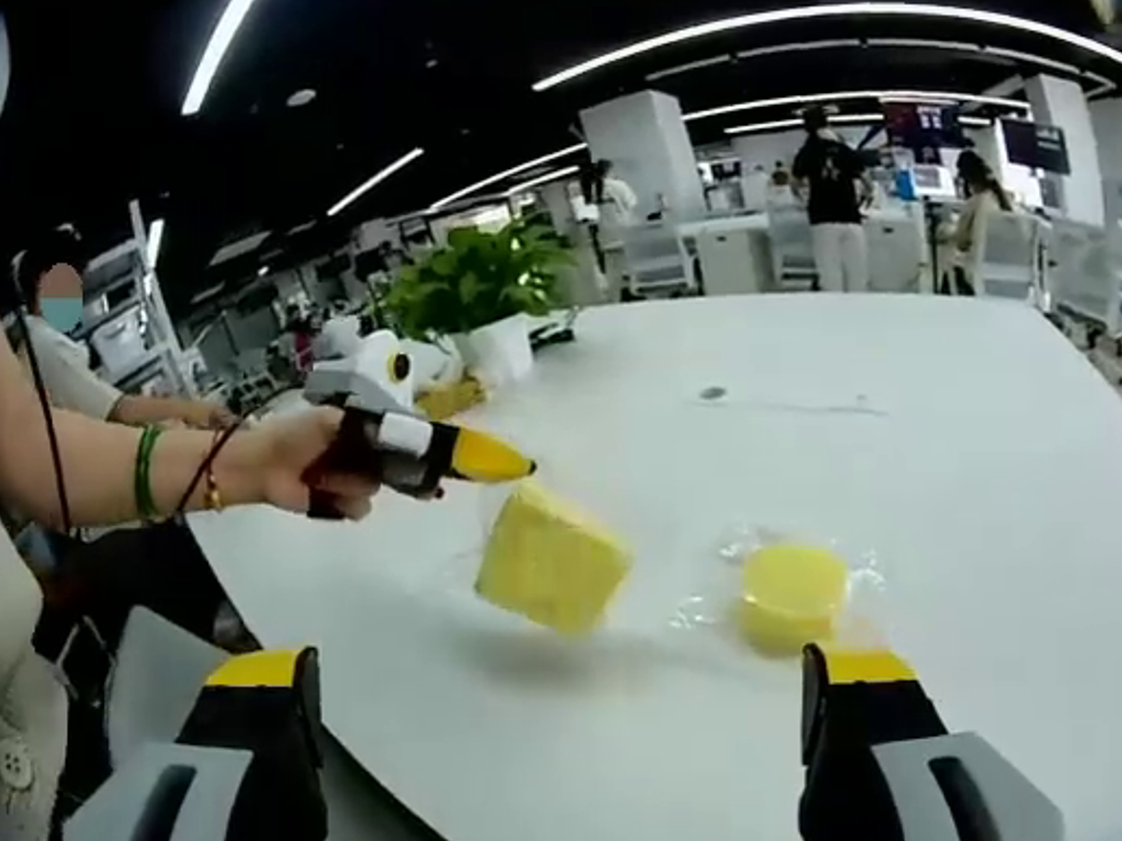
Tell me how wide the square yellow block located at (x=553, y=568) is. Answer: Looks like 0.082 m.
